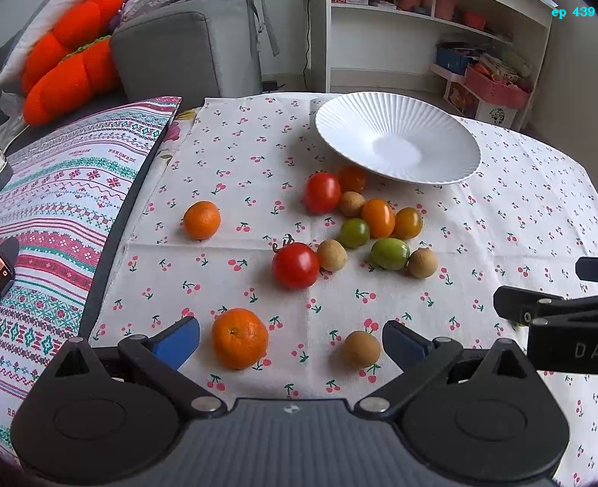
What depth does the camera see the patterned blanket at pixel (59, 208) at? 22.0 cm
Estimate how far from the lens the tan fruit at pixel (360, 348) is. 18.9 cm
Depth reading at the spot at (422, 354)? 9.5 cm
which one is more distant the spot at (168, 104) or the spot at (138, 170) The spot at (168, 104)
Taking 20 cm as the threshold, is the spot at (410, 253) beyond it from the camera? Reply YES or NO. YES
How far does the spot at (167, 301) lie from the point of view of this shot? 23.5 cm
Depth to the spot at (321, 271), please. 25.1 cm
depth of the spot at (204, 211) 26.1 cm
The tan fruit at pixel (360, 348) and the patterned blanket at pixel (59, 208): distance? 31.8 cm
